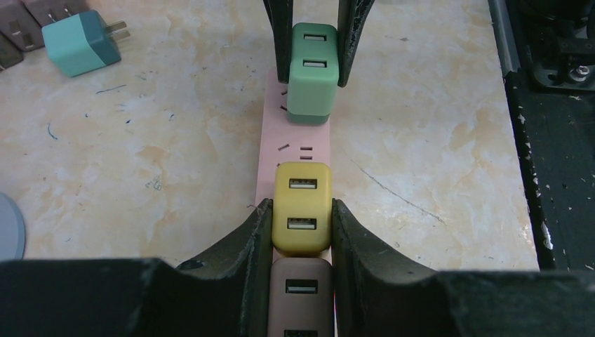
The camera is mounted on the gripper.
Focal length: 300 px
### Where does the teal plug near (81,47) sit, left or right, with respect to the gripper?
The teal plug near (81,47) lies to the gripper's left.

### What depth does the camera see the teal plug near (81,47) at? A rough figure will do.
The teal plug near (81,47) is at a depth of 0.24 m.

